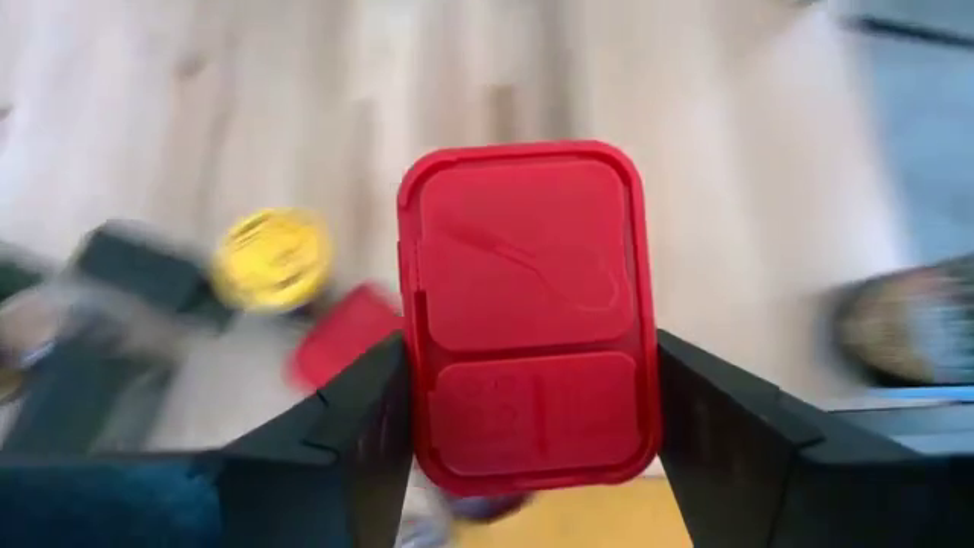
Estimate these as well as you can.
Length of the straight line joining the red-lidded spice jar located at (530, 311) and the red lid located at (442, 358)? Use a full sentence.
Between the red-lidded spice jar and the red lid, the distance is 2 cm.
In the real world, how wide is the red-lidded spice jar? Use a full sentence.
The estimated width of the red-lidded spice jar is 5 cm.
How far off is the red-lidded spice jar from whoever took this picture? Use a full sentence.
The distance between the lens and the red-lidded spice jar is 9 cm.
